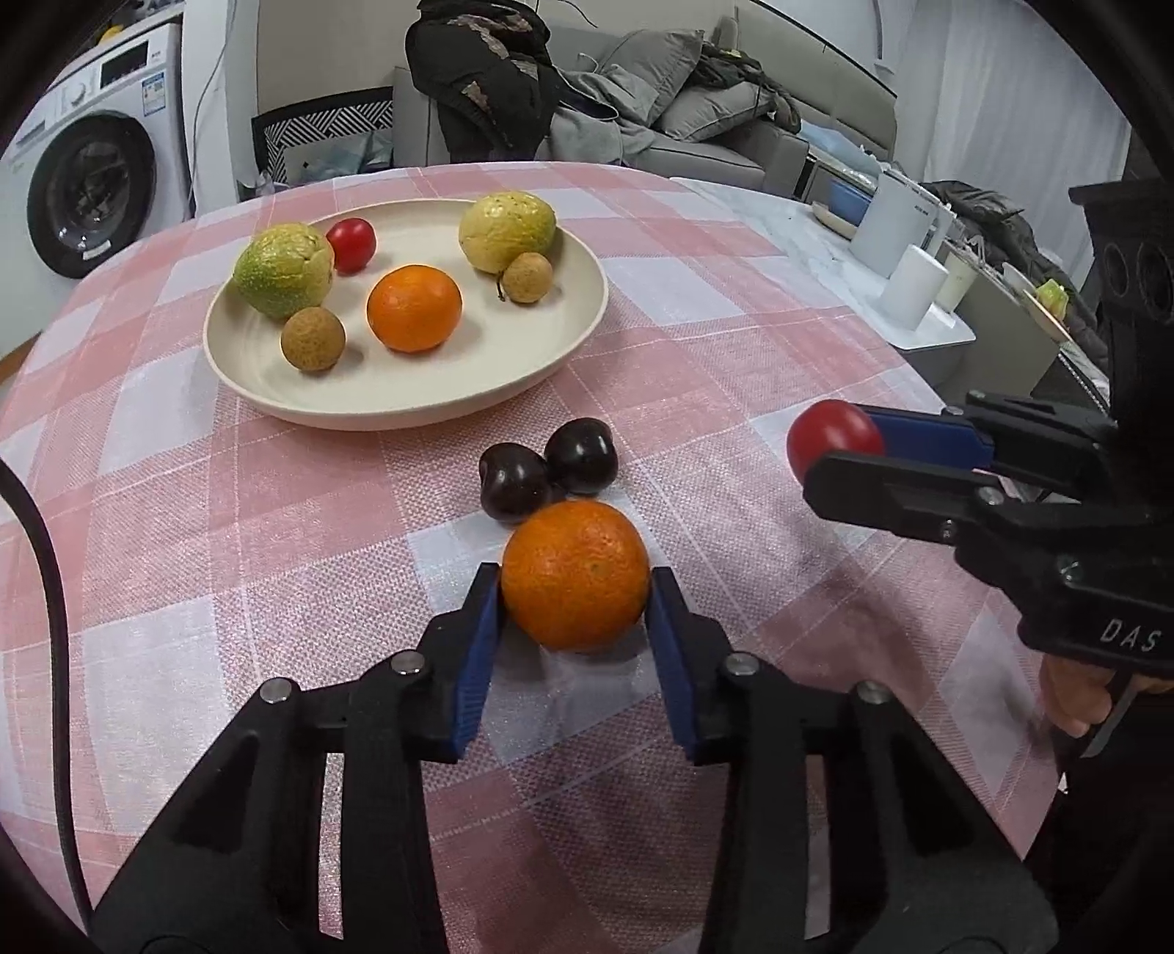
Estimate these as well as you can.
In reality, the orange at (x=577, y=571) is 39 mm wide.
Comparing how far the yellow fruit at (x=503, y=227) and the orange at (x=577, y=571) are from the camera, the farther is the yellow fruit.
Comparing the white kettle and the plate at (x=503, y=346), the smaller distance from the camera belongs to the plate.
